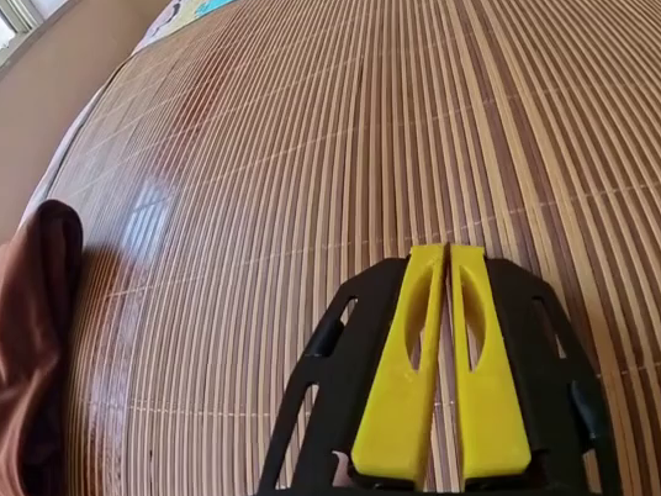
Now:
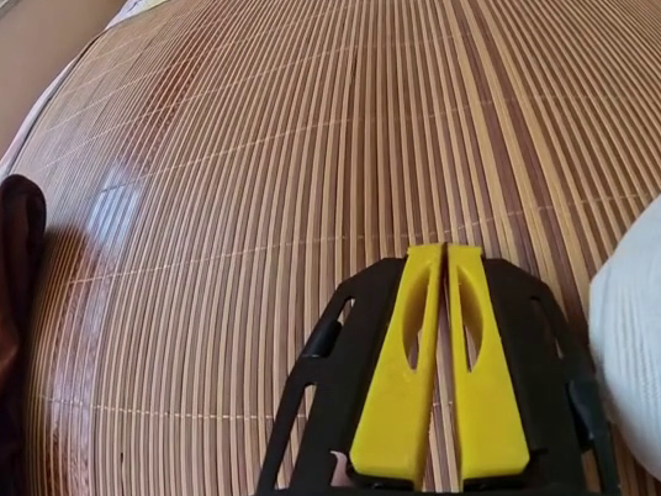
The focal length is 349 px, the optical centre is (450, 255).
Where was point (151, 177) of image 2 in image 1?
[178, 194]
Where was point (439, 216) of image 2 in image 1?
[442, 217]
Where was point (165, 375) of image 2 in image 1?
[191, 377]
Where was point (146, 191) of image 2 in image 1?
[173, 208]
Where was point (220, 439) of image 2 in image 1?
[237, 435]
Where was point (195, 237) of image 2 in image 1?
[218, 248]
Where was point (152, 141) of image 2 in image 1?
[178, 160]
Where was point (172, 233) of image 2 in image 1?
[197, 246]
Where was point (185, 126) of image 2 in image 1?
[208, 144]
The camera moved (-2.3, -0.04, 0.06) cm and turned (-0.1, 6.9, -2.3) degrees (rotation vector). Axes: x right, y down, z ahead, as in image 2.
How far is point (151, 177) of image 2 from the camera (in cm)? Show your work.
Match in image 1: (178, 194)
Lens distortion: too large to triangulate
Estimated depth ≈ 23.0 cm
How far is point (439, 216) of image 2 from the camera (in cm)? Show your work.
Match in image 1: (442, 217)
Lens distortion: small
Without the rotation = (442, 217) rotated by (0.1, -6.9, 2.3) degrees = (401, 215)
Disparity in x = 401 - 439 = -38 px
Pixels from centre = 401 - 450 = -49 px
Depth = (focal length * move right - pixels from centre * move ahead) / disparity = (349 * (-2.3) - (-49) * 0.06) / (-38) = (-802.7 - (-2.94)) / (-38) = -799.76 / (-38) = 21.0 cm
